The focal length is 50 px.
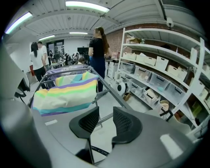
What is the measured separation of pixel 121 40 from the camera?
1874 millimetres

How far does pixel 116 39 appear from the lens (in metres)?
2.10

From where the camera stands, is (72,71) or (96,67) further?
(96,67)

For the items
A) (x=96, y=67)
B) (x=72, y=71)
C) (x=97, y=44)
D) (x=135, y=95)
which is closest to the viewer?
(x=72, y=71)

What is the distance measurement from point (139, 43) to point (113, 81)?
1654 millimetres

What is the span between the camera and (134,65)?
1270 mm

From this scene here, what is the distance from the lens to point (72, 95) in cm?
17.2

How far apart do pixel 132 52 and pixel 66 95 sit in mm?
2255

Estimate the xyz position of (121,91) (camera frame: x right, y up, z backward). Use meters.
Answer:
(0.409, -0.243, -1.263)

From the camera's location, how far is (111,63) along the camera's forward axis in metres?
2.17

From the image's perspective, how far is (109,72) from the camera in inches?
94.58

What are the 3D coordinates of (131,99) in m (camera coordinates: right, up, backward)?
(0.741, -0.503, -1.296)

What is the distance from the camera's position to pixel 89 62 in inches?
114.96

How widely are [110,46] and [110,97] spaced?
9.361 feet

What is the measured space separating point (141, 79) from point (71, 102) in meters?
1.39

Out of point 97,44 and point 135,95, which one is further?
point 135,95

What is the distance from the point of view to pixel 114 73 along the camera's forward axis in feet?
7.47
